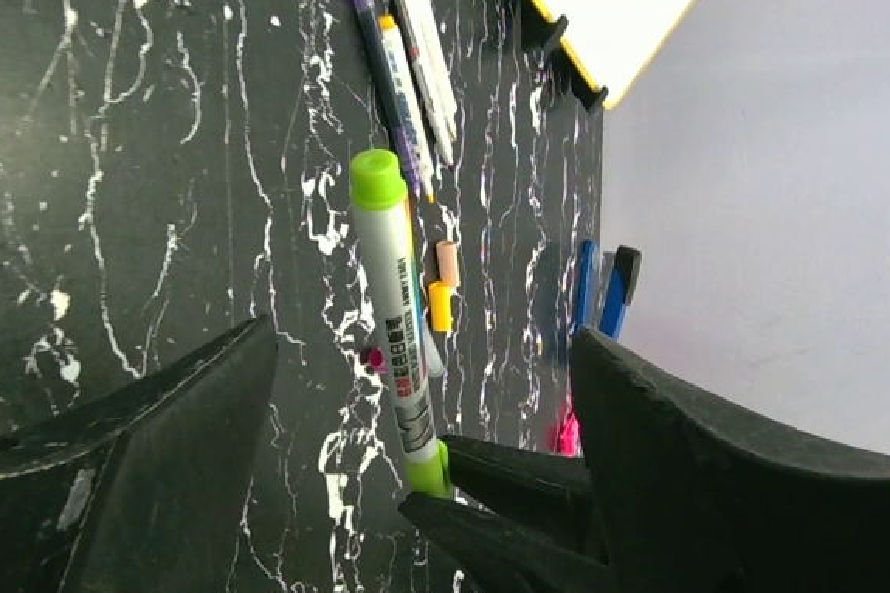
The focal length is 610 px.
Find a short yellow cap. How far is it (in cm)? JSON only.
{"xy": [439, 291], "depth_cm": 38.9}
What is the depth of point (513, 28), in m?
0.49
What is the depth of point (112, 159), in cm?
20.1
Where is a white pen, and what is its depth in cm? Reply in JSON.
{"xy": [408, 6], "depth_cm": 33.6}
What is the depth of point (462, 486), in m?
0.20
